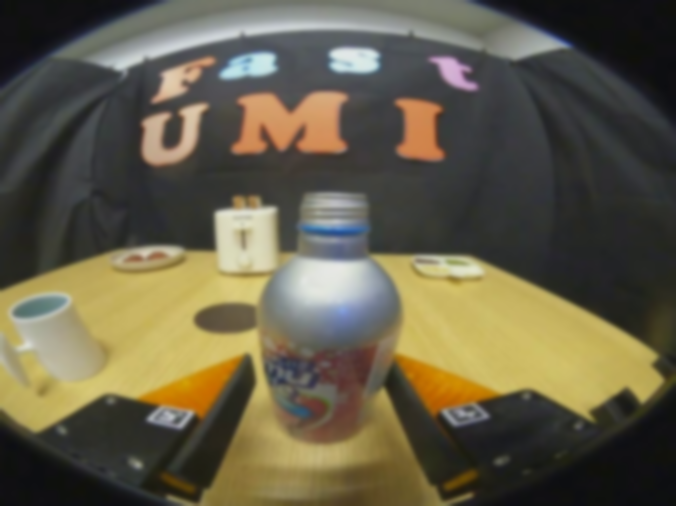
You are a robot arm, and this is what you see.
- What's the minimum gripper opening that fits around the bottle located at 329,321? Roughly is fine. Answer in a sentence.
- I'd put it at 0.06 m.
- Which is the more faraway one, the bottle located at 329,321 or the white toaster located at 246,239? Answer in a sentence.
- The white toaster sits farther back.
